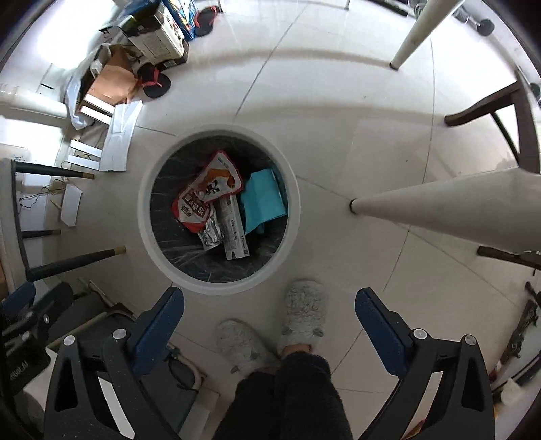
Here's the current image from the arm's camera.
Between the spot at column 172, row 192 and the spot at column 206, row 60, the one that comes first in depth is the spot at column 172, row 192.
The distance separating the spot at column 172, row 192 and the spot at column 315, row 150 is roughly 380 mm.
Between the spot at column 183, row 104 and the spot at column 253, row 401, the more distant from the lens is the spot at column 183, row 104.
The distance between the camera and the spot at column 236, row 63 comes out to 518 mm.
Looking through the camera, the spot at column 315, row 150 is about 526 mm away.
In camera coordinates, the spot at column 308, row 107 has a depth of 517 mm.
